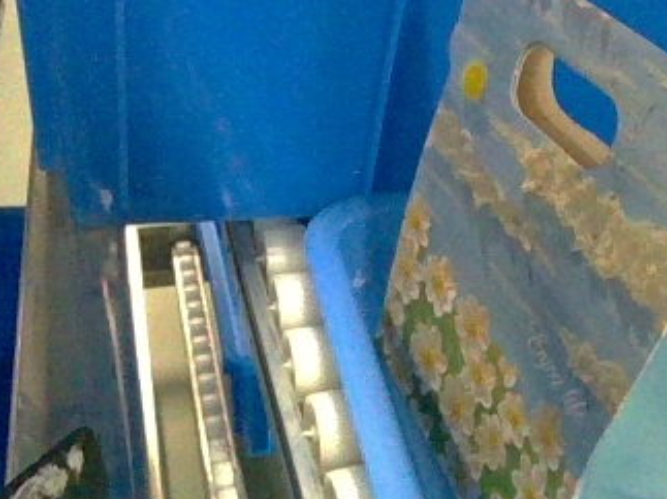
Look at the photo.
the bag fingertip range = 0.12 metres
